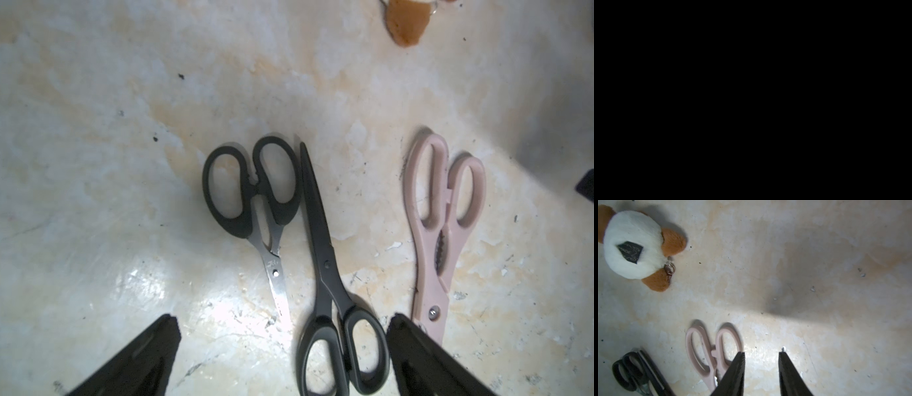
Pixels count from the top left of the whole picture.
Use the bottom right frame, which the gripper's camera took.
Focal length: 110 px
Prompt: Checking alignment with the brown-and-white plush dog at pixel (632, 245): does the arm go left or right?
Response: Left!

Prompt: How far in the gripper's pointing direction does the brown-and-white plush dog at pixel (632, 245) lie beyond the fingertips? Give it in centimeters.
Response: Roughly 5.7 cm ahead of the tips.

